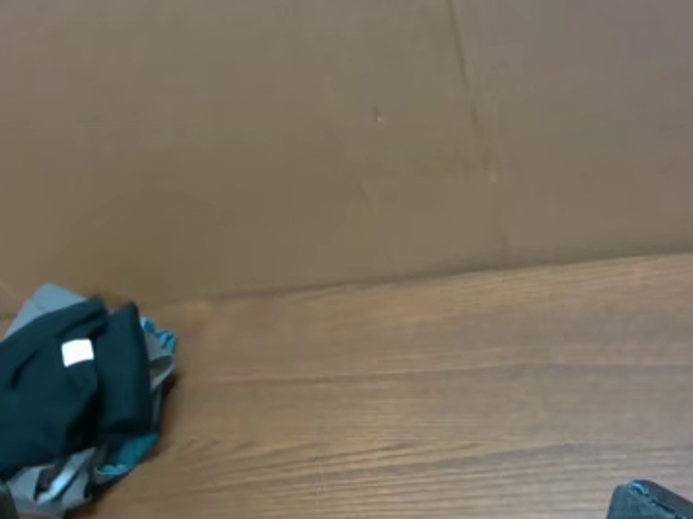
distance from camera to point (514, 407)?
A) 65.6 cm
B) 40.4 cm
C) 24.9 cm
A
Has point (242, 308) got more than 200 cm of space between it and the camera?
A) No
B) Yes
A
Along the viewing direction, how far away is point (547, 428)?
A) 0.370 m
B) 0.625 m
B
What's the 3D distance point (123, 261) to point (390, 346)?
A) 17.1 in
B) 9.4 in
A
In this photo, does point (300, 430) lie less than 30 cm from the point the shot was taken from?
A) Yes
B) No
B
